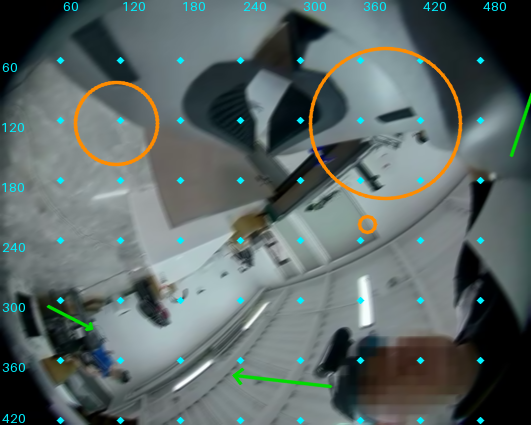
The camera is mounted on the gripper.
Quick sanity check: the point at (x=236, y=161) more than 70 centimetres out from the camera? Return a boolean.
False
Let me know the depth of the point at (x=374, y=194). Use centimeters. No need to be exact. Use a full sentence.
From the lens, the point at (x=374, y=194) is about 247 centimetres away.
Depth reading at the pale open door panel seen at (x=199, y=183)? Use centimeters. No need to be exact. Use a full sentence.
In camera coordinates, the pale open door panel seen at (x=199, y=183) has a depth of 30 centimetres.
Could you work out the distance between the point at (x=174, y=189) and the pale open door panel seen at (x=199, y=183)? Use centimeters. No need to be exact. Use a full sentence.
Taking depth into account, the point at (x=174, y=189) and the pale open door panel seen at (x=199, y=183) are 7 centimetres apart.
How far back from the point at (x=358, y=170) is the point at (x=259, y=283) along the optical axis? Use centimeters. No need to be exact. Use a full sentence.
How much farther the point at (x=259, y=283) is than the point at (x=358, y=170) from the camera: 492 centimetres.
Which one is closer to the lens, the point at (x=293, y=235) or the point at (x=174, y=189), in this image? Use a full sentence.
The point at (x=293, y=235) and the point at (x=174, y=189) differ in depth, and the closer of them is the point at (x=174, y=189).
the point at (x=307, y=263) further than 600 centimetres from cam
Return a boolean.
False
